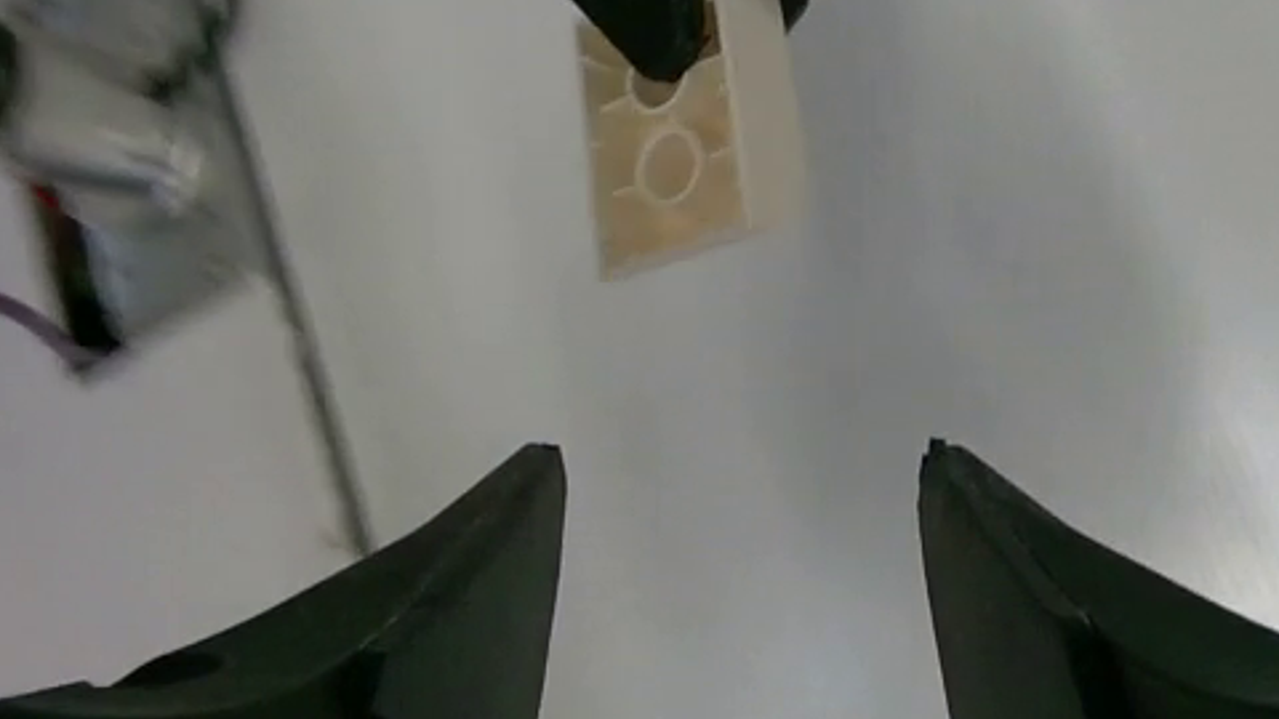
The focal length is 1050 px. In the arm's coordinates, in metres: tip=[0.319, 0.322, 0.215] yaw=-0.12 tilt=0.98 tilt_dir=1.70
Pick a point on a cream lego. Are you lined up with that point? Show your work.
Cream lego: pixel (675, 145)
Going straight down, the gripper lands at: (972, 429)
Gap right in the picture ≈ -0.013 m
Gap up in the picture ≈ 0.050 m
Picture right, in the arm's axes = (cos(yaw), sin(yaw)) = (cos(-0.12), sin(-0.12)) = (0.993, -0.120)
Picture up, in the arm's axes = (-sin(yaw), cos(yaw)) = (0.120, 0.993)
Move = gap right × picture right + gap up × picture up = -0.013 × (0.993, -0.120) + 0.050 × (0.120, 0.993) = (-0.007, 0.051) m
Goal = tip + move = (0.319, 0.322) + (-0.007, 0.051) = (0.312, 0.373) m
Distance to move = √((-0.007)² + 0.051²) = 0.051 m
Lined up (within 0.02 m)? 0.051 ≥ 0.02, so no
